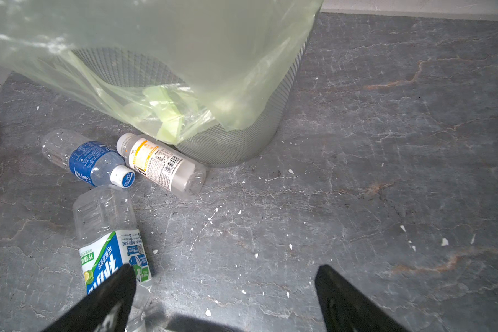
In 3D, how far are the fingertips from the blue label at pixel x=91, y=150? No need to be exact. 297 millimetres
How much more forward travel do the fingers need to be level with the thin translucent light-green bag at pixel x=227, y=45? No need to be exact. 33 millimetres
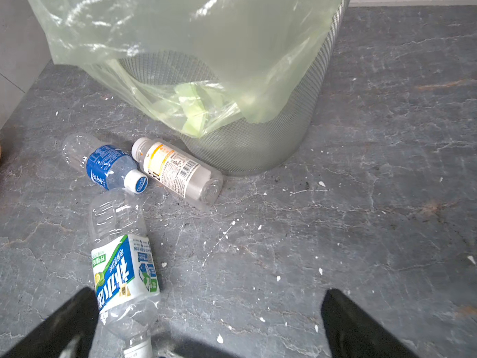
In 3D, how far are the fingertips from the thin translucent light-green bag at pixel x=233, y=22? No need to be exact. 116 millimetres
How much more forward travel do the fingers need to be level with the blue label at pixel x=104, y=156? No need to be exact. 262 millimetres
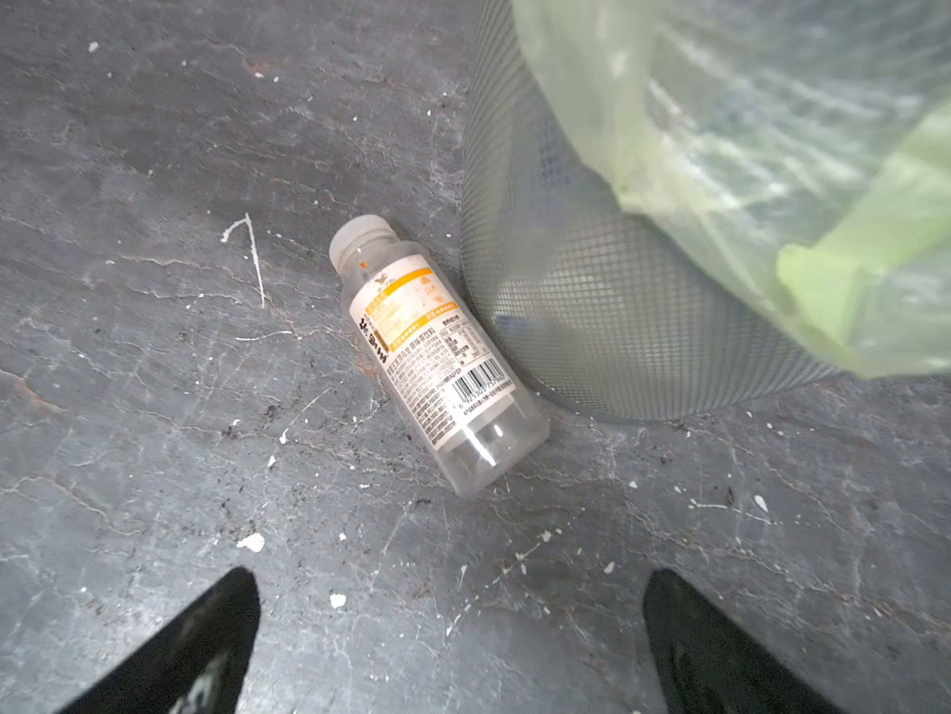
In 3D, how far are the fingertips from the bottle at pixel x=477, y=417? No need to be exact. 90 millimetres
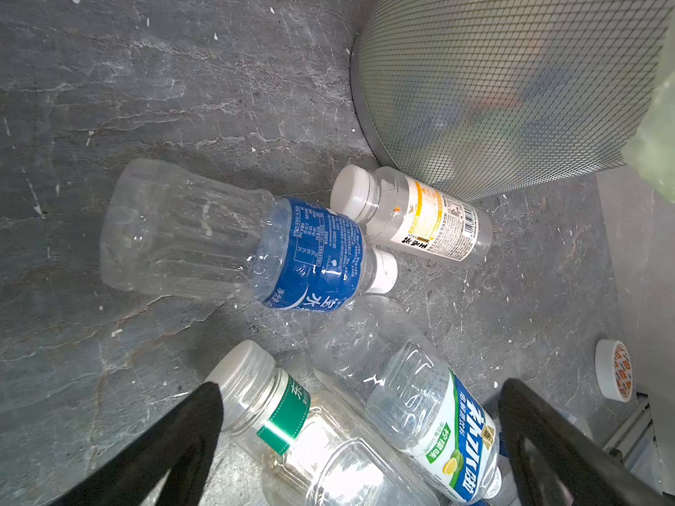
In 3D, how far are the fingertips from the blue-labelled bottle at pixel x=202, y=238? No need to be exact. 93 millimetres
